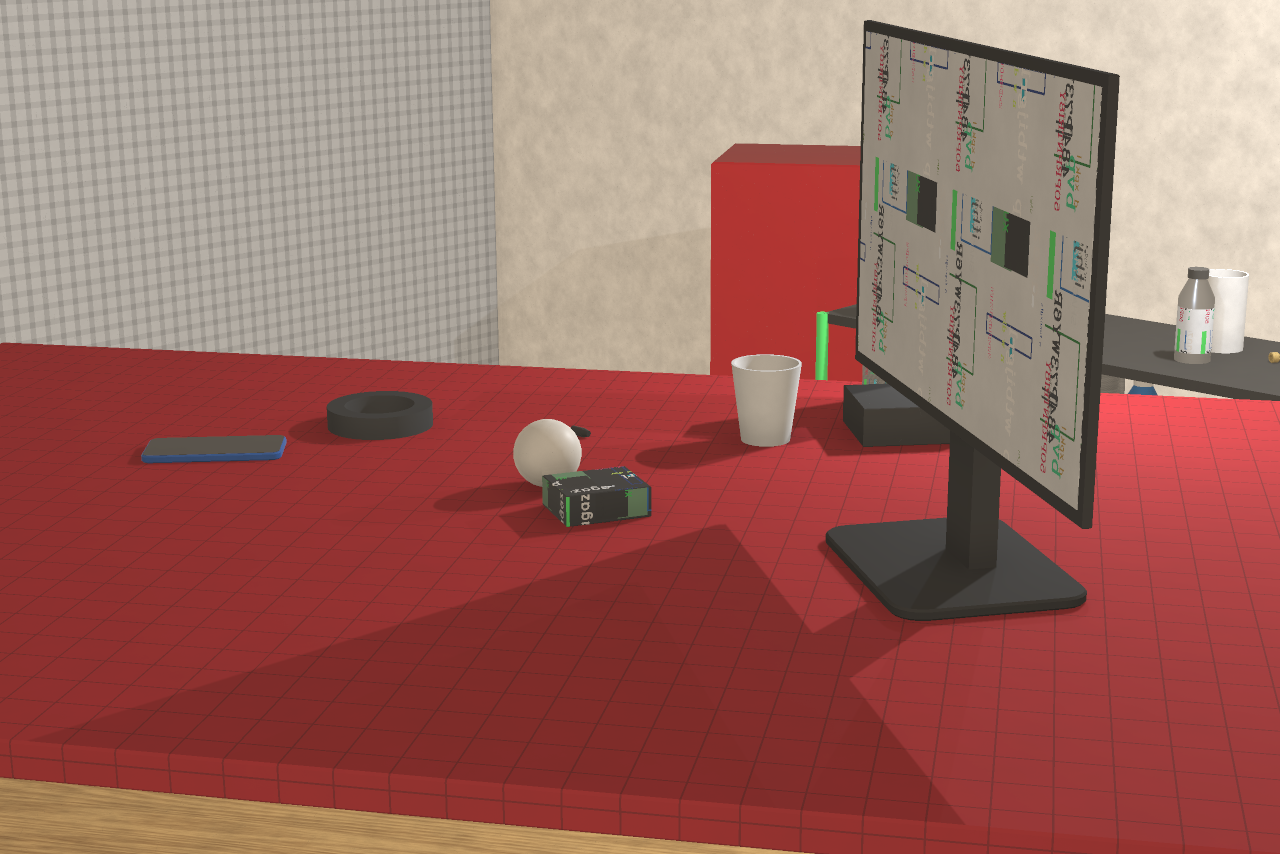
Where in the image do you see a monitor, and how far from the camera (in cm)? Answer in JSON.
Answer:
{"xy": [983, 304], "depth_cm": 156.3}

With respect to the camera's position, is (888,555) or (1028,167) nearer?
(1028,167)

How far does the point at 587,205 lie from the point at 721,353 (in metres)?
1.37

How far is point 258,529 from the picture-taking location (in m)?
1.80

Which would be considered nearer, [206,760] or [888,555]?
[206,760]

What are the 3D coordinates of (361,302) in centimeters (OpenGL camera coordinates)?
(-79.0, 35.3, -555.6)

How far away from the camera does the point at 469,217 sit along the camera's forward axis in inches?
228.35

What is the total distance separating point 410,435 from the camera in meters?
2.10

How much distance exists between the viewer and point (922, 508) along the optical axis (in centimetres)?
185.1

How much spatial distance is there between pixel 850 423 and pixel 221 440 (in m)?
0.67

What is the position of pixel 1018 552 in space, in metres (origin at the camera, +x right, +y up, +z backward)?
(0.329, -0.109, -1.701)

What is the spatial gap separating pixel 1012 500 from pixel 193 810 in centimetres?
178.0

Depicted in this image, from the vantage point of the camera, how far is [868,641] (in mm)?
1532

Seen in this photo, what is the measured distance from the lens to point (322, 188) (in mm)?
5380

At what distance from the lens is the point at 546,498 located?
6.076 feet

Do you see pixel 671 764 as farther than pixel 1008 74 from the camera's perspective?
No

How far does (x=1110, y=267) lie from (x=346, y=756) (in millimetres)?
3453

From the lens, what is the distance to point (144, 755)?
1.34 metres
